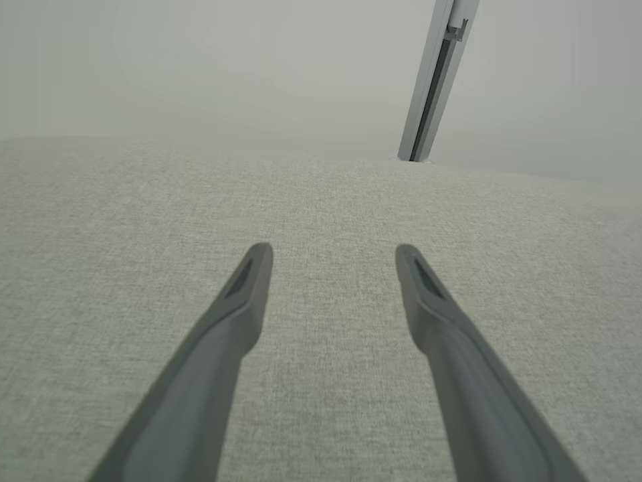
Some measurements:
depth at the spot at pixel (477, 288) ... 209 mm
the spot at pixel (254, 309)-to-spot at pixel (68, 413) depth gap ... 54 mm
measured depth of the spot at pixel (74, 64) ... 567 mm
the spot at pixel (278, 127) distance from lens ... 641 mm
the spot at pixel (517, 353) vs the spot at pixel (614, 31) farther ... The spot at pixel (614, 31)
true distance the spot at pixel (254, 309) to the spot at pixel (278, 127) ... 608 mm
